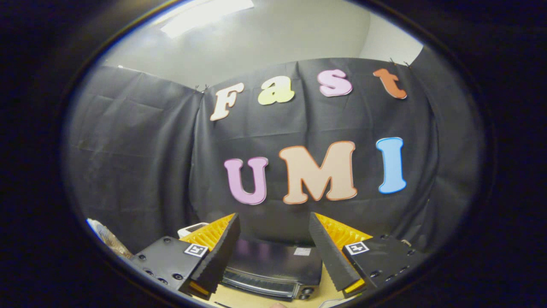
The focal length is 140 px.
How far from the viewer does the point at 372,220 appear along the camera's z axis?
0.509 metres

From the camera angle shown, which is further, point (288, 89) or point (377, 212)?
point (288, 89)

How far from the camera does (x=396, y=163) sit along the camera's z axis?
0.489m

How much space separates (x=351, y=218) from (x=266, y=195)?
18.02 inches

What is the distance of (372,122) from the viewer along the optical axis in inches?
21.64

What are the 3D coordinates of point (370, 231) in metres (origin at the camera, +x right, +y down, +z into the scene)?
(0.476, 0.421, 0.503)

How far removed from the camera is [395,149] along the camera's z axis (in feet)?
1.617

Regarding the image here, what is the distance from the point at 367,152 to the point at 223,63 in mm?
1616

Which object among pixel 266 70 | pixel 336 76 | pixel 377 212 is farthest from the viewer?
pixel 266 70

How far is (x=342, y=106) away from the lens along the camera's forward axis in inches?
23.96

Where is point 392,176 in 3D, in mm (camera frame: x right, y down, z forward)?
(546, 94, 494)

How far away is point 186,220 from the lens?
757mm

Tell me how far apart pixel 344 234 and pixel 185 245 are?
12.1 centimetres

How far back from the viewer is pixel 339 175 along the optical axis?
23.13 inches

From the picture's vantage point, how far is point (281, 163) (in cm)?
68.6

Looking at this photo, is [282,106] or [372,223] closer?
[372,223]

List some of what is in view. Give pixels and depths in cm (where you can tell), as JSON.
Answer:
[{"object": "table", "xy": [256, 300]}, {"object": "wall", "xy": [141, 150]}, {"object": "toaster oven", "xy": [273, 261], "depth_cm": 43.7}]

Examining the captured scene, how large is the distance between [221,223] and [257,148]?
2.102ft
